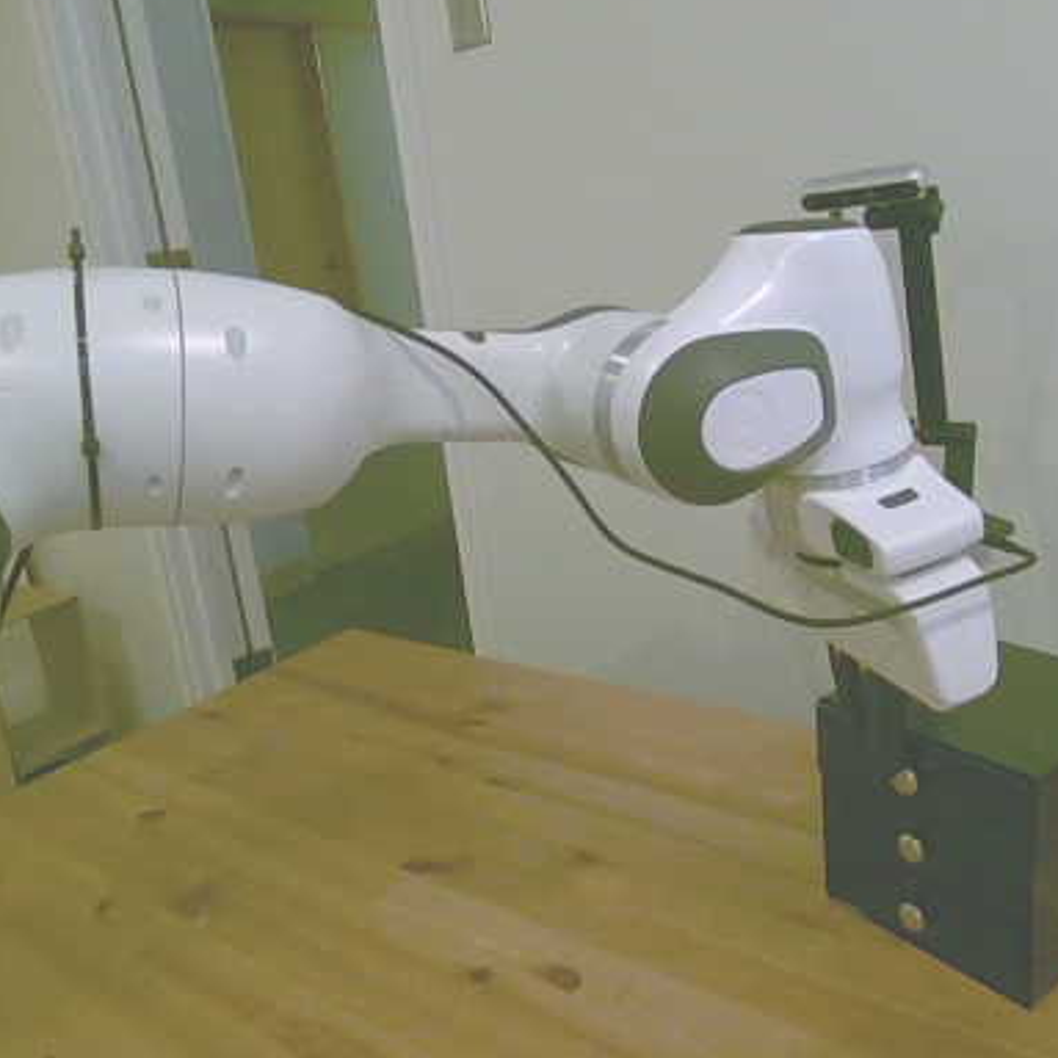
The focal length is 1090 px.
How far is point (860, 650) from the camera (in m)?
0.626
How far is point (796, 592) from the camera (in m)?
0.682
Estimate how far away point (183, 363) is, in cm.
43.1
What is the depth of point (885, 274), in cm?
55.9
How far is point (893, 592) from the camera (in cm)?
55.4
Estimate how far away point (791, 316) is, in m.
0.540
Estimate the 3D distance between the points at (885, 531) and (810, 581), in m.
0.114
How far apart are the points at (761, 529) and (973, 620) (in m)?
0.175
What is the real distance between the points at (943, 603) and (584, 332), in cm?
23.5
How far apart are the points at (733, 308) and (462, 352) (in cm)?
14.6
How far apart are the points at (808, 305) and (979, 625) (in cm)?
18.3
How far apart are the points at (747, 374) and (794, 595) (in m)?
0.219
